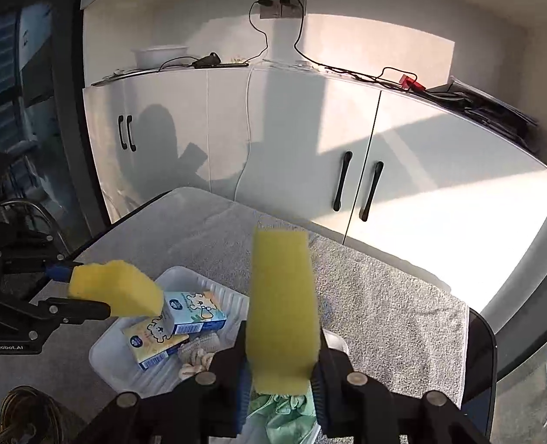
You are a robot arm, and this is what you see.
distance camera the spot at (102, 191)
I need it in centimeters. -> 111.2
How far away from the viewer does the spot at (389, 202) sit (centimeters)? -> 47.9
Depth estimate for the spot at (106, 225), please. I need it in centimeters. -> 124.3
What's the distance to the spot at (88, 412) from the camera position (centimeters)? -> 19.6
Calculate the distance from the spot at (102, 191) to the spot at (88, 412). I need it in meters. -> 1.167
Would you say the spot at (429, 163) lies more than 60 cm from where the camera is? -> No
